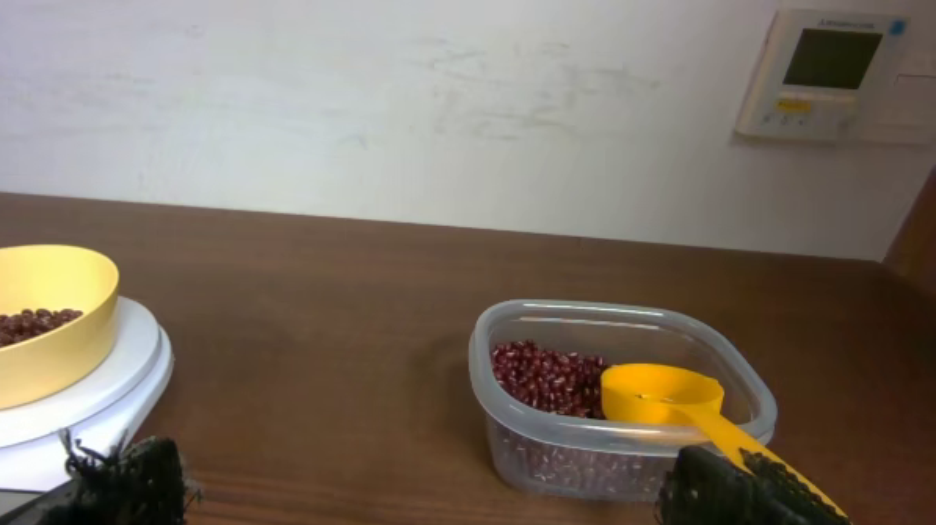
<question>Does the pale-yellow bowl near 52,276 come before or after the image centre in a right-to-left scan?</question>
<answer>after</answer>
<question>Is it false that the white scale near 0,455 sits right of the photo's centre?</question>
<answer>yes</answer>
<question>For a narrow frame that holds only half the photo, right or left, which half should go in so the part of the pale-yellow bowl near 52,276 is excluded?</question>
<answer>right</answer>
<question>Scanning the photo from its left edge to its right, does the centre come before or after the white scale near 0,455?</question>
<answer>after</answer>
